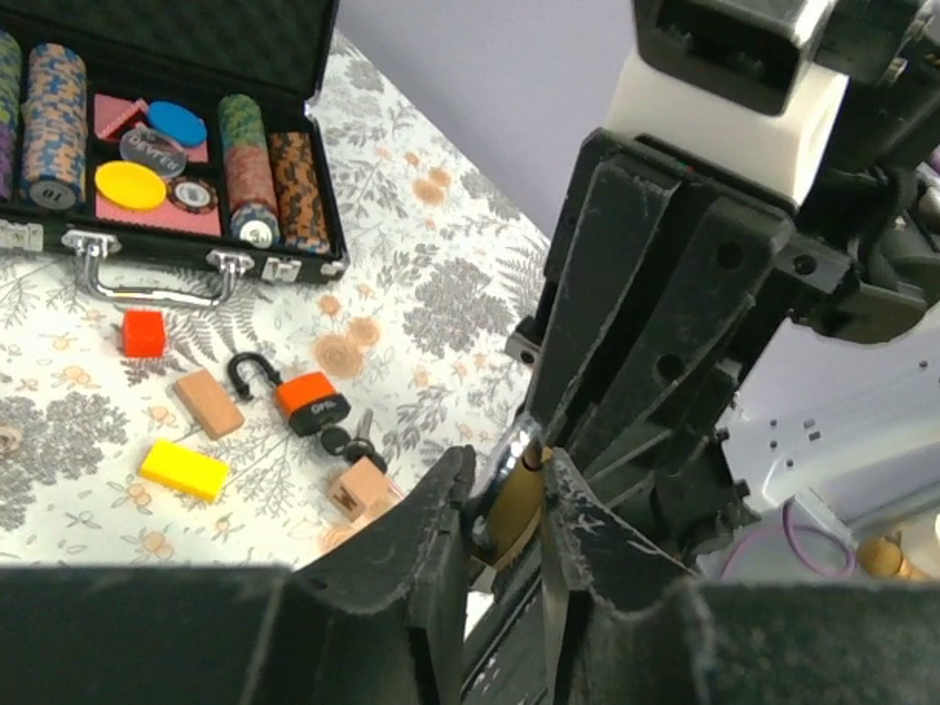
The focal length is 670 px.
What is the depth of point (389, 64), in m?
0.883
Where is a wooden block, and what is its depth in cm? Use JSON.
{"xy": [202, 394], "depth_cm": 47.4}
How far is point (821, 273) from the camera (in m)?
0.177
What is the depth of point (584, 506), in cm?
10.6
